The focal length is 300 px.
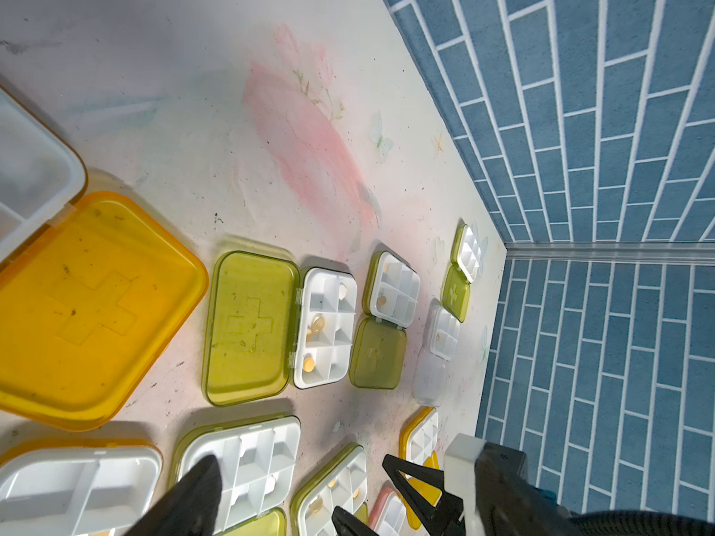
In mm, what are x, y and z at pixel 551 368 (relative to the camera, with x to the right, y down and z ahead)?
(457, 226, 712)

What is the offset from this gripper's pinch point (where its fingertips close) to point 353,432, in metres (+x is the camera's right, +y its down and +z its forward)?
(-0.002, 0.115, 0.231)

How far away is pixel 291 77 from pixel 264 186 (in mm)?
84

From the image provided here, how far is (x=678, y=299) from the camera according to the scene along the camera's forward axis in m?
0.64

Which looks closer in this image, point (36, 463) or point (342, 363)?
point (36, 463)

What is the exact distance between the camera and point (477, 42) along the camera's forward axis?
1.229 feet

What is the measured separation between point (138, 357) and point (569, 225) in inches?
31.56

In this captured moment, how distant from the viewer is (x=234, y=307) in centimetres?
20.4

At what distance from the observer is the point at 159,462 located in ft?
0.53

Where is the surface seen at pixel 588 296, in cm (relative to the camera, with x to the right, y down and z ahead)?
(54.2, 6.5, 72.1)

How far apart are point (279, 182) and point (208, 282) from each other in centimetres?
9.0

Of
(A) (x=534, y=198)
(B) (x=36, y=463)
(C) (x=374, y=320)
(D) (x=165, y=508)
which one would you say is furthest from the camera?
(A) (x=534, y=198)

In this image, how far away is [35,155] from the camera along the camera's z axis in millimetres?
130

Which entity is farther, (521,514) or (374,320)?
(374,320)

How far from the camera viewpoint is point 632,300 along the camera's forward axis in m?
0.68

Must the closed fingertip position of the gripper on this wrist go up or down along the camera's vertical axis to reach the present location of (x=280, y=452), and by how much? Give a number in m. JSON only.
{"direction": "down", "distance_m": 0.080}

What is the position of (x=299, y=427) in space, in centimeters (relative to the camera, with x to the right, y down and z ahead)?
(-4.9, 12.5, 24.2)

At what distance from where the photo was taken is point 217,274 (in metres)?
0.19

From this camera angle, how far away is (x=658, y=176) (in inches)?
19.52

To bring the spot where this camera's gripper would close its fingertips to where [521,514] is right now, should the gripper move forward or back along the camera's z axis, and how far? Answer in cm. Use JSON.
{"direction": "back", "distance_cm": 2.3}

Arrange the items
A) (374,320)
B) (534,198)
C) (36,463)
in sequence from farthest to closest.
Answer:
(534,198) → (374,320) → (36,463)

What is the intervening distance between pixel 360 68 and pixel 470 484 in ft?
1.10

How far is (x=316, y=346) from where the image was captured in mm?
247

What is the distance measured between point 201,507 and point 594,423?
82.7 centimetres

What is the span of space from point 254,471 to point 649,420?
2.538ft

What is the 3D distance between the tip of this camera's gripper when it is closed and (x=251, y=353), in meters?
0.15

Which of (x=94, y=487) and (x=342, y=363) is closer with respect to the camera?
(x=94, y=487)
